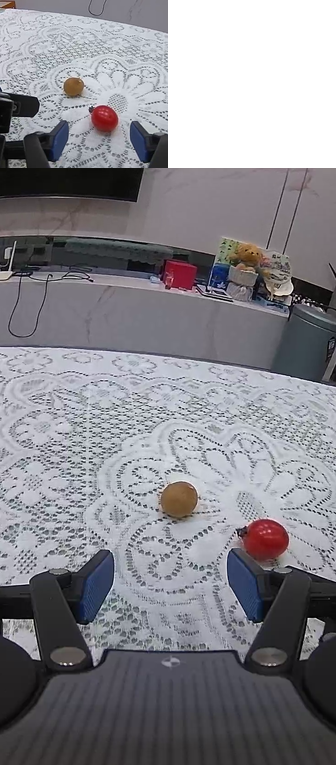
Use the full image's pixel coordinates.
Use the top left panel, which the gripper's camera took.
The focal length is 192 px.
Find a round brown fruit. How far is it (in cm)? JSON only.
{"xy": [73, 86], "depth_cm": 25.6}
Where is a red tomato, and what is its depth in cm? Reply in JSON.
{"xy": [104, 118], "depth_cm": 20.9}
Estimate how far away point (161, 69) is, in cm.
33.3
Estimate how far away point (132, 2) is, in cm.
140.2
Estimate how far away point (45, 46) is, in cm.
37.6
